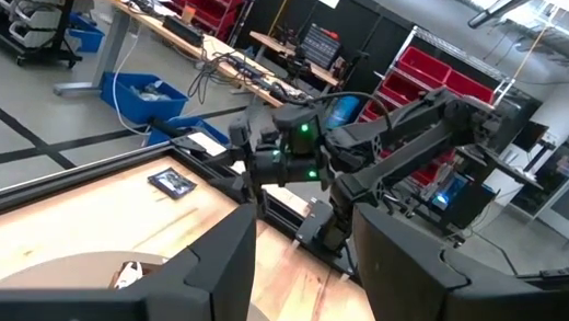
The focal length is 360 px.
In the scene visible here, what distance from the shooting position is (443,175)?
3628mm

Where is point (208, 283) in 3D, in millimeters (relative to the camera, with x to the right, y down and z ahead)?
(-13, 21, 60)

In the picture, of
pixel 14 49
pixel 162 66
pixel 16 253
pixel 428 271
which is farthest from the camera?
pixel 162 66

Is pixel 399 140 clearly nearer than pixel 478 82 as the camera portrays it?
Yes

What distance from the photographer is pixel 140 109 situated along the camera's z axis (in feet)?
8.081

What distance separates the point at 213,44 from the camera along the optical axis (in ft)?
7.516

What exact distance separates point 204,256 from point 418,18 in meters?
5.052

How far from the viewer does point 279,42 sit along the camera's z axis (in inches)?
171.42

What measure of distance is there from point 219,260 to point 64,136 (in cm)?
234.9

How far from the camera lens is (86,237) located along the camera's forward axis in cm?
43.6

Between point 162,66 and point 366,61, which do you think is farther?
point 366,61

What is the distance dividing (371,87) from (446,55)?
846 mm

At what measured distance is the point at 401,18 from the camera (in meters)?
4.094

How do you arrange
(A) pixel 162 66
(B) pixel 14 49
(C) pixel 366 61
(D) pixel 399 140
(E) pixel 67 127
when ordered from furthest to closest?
(C) pixel 366 61
(A) pixel 162 66
(B) pixel 14 49
(E) pixel 67 127
(D) pixel 399 140

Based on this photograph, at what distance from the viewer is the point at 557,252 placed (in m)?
4.707

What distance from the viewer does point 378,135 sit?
57.4 cm

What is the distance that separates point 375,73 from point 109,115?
2.885 metres

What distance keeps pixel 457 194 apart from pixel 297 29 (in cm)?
262.3

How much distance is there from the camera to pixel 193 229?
1.821ft

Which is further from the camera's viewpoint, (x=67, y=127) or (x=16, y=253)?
(x=67, y=127)

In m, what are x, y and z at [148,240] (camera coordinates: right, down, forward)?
(-0.189, 0.111, 0.485)

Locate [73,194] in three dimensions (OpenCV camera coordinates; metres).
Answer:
(-0.297, 0.048, 0.487)

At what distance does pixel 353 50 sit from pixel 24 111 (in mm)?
3297
